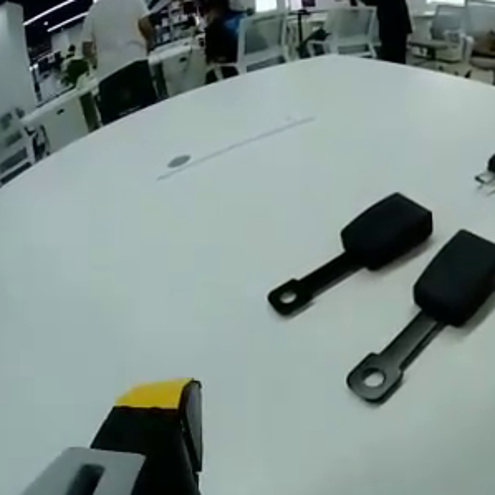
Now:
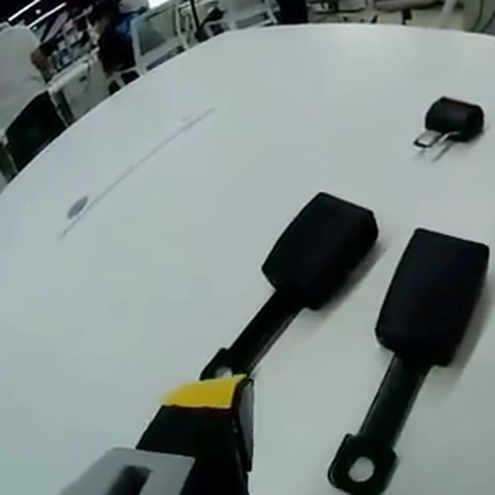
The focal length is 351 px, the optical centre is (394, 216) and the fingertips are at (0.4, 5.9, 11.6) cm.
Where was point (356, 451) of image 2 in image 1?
[374, 366]
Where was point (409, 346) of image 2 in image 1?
[433, 307]
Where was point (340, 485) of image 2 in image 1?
[353, 388]
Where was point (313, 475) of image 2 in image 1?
[335, 376]
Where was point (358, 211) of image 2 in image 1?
[421, 210]
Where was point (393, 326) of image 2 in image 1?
[425, 290]
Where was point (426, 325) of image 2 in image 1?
[449, 296]
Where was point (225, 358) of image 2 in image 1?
[295, 286]
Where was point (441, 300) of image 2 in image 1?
[467, 276]
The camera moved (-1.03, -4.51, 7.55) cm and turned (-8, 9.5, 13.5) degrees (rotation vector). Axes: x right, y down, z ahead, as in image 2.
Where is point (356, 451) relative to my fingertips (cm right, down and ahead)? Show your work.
Same point in image 1: (374, 366)
Lens distortion: too large to triangulate
Estimated depth ≈ 14.7 cm
Right of the camera ≈ -1.9 cm
Down from the camera ≈ 11.8 cm
Offset = (right, down, depth) - fingertips = (-1.9, 11.8, 14.7) - (0.4, 5.9, 11.6) = (-2.3, 5.9, 3.1) cm
Between the fingers? no
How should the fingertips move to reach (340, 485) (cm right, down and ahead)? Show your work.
Same point in image 1: (353, 388)
Lens distortion: too large to triangulate
Estimated depth ≈ 13.3 cm
Right of the camera ≈ -2.7 cm
Down from the camera ≈ 13.2 cm
Offset = (right, down, depth) - fingertips = (-2.7, 13.2, 13.3) - (0.4, 5.9, 11.6) = (-3.1, 7.3, 1.7) cm
Between the fingers? no
